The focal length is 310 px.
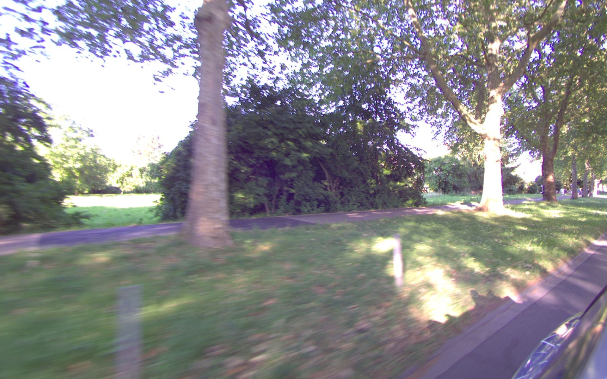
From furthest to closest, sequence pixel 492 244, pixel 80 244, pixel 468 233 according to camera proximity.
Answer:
pixel 468 233 > pixel 492 244 > pixel 80 244

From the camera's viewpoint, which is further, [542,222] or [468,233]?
[542,222]

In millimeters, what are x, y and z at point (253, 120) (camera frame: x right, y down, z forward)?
(-1942, -2627, 13134)

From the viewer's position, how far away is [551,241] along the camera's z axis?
301 inches

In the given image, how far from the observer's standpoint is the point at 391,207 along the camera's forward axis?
17.6 m

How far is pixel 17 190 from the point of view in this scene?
8853mm

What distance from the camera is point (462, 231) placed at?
9066mm

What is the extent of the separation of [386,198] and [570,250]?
12.2 meters

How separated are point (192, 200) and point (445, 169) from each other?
50694 millimetres

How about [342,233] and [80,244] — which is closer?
[80,244]

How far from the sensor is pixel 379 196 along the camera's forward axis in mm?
20218

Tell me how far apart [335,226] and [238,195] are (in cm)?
475

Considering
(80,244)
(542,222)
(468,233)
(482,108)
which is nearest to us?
(80,244)

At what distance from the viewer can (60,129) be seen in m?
38.9

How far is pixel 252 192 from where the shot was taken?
1280 centimetres

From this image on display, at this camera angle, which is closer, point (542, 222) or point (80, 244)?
point (80, 244)

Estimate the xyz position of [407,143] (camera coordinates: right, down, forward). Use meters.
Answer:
(8.10, -3.06, 23.61)

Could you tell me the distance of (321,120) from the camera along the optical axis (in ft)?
52.1

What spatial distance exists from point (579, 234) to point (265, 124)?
36.9 feet

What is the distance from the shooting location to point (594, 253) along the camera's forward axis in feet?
24.2

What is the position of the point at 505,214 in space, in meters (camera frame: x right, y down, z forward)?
(8.95, 1.20, 13.63)

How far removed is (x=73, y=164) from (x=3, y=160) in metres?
32.6

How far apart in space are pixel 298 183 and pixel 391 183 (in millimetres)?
9655
